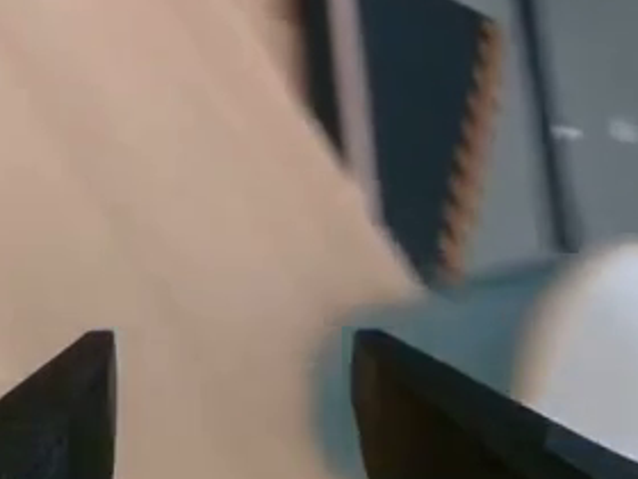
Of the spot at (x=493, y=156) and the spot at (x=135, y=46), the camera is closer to the spot at (x=135, y=46).
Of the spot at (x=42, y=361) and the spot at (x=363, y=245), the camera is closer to the spot at (x=42, y=361).
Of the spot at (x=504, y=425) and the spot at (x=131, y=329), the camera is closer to the spot at (x=504, y=425).
